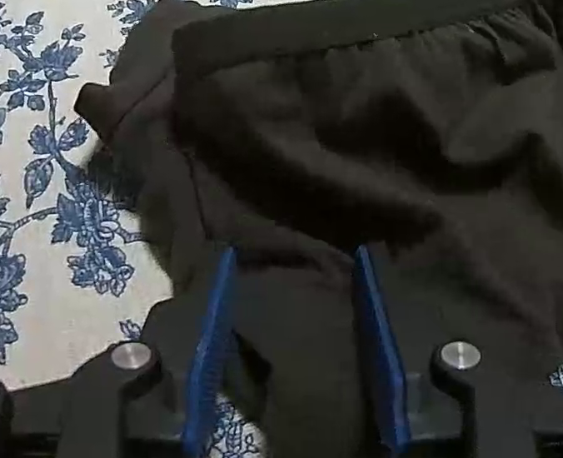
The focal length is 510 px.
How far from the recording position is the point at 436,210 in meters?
0.128

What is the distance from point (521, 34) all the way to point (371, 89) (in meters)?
0.075

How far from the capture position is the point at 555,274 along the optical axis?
0.122 meters

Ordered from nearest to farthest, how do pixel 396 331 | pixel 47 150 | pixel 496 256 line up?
pixel 396 331 < pixel 496 256 < pixel 47 150

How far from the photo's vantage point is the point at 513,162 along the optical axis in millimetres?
138

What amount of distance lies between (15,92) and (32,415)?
14.3 centimetres

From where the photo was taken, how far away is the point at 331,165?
0.129m

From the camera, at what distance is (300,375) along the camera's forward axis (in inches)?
4.31

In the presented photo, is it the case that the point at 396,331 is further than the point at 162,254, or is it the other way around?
the point at 162,254

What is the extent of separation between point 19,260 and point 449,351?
0.118 m

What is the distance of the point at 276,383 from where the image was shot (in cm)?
11.0

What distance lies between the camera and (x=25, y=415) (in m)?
0.072

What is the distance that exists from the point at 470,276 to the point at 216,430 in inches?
2.84

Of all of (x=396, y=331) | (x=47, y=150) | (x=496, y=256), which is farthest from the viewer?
(x=47, y=150)

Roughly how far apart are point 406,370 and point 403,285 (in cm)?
2.7

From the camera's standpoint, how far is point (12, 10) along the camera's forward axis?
0.660ft

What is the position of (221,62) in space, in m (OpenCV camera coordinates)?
(-0.016, -0.043, 0.128)

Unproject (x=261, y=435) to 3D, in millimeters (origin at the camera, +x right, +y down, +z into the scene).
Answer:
(-5, 51, 118)

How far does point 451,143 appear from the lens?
139mm

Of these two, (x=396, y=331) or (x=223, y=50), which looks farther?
(x=223, y=50)

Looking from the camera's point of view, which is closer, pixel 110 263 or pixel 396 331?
pixel 396 331

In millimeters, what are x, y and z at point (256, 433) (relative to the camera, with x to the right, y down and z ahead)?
(-6, 50, 118)

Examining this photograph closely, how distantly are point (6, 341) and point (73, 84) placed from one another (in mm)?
101
